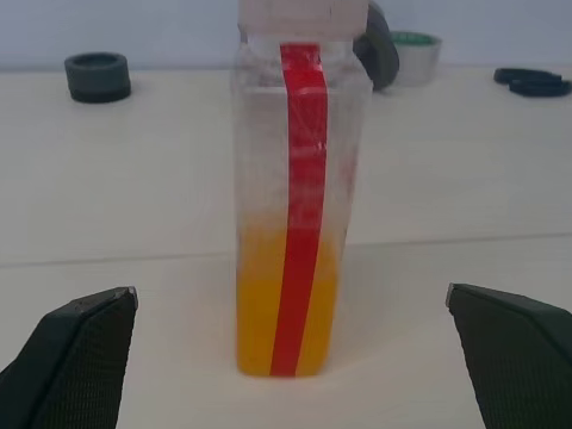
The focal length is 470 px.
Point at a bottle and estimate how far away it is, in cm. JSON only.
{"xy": [302, 88], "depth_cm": 14.3}
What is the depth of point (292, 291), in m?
0.188
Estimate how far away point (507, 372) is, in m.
0.082
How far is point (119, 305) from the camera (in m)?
0.093
